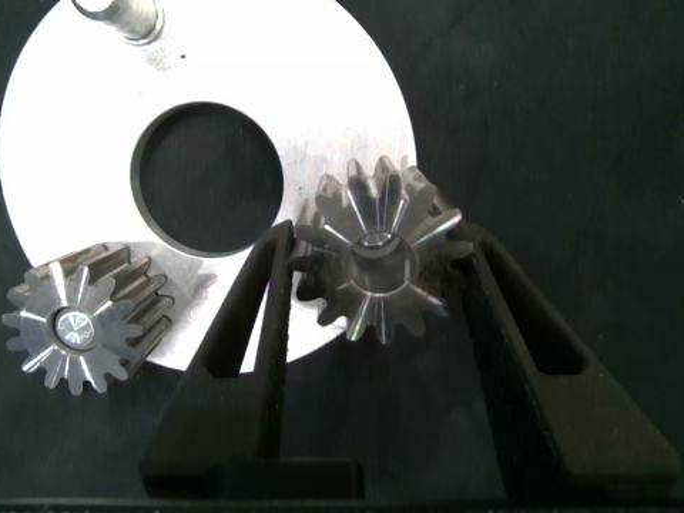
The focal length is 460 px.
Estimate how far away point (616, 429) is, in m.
0.066
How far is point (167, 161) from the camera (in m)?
0.157
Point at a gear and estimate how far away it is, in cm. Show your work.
Position in the image: (90, 321)
Endpoints: (64, 256), (112, 377)
Apparent size = √((112 - 64)² + (377 - 256)²) = 130 px
True size ≈ 3.9 cm
Distance from the camera = focal length × true size / apparent size = 460 × 3.9 / 130 = 13.8 cm
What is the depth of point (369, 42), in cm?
14.1
